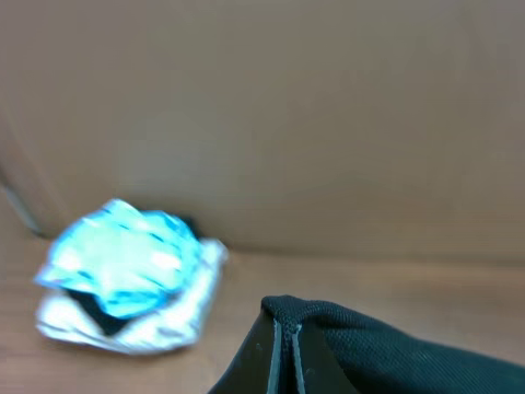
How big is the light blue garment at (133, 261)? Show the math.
Real size ~ 23.3 cm
Edges: (65, 232), (185, 284)
Size in pixels = sqrt((185 - 65)**2 + (284 - 232)**2) = 131 px
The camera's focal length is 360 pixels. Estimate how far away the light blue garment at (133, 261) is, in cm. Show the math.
Depth = focal length * real size / size in pixels = 360 * 23.3 / 131 = 64.0 cm
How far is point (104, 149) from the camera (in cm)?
63.6
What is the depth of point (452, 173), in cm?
65.2
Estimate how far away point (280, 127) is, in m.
0.590
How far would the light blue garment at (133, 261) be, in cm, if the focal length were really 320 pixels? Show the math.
Depth = focal length * real size / size in pixels = 320 * 23.3 / 131 = 56.9 cm
